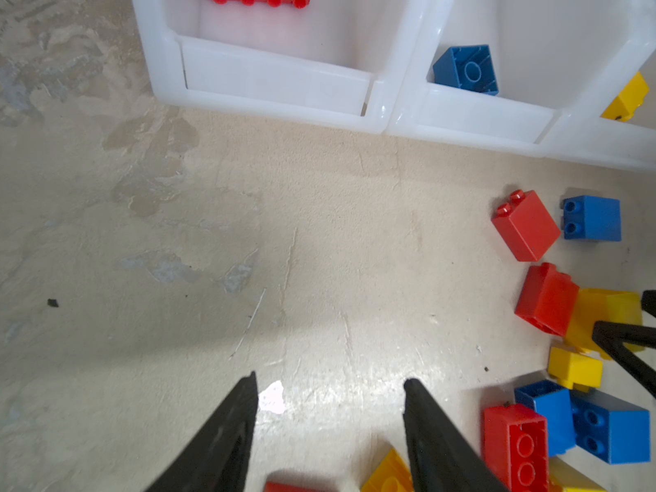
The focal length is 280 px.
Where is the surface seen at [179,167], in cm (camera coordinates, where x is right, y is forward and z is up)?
(-8.7, 16.2, 4.3)

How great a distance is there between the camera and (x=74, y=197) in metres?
0.150

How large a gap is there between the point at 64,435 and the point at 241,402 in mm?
133

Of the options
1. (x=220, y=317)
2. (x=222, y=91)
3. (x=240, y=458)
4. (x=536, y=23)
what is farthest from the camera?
(x=536, y=23)

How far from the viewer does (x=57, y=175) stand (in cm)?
14.8

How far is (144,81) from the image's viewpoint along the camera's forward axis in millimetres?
160

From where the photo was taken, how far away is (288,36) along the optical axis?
0.577ft

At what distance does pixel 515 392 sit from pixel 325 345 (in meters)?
0.149

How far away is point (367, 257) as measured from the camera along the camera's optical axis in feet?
0.607

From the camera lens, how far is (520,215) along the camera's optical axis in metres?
0.196

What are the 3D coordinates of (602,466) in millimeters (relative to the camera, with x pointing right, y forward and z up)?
(219, 221, -164)

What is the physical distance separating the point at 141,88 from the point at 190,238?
86 millimetres

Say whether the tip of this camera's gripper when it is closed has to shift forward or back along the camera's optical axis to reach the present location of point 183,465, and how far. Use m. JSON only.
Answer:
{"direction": "back", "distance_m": 0.033}

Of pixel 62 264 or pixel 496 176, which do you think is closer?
pixel 62 264

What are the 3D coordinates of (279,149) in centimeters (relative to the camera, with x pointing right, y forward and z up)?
(-3.1, 17.5, 5.8)

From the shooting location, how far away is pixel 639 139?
0.187 meters

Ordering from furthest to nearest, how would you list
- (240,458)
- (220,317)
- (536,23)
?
(536,23)
(220,317)
(240,458)

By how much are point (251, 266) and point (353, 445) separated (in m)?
0.123

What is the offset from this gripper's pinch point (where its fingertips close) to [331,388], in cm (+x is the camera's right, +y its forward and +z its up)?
(0.2, 8.0, -3.5)

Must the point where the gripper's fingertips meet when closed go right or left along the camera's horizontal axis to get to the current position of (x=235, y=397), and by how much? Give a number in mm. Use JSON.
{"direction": "left", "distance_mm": 28}

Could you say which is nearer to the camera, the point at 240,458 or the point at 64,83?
the point at 240,458

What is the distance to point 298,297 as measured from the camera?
17.4 cm

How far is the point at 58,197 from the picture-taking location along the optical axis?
0.486 ft

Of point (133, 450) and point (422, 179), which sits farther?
point (422, 179)

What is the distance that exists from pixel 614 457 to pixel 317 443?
0.643 ft

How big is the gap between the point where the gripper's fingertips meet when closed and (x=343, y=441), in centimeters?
10.5

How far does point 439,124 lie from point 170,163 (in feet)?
0.519
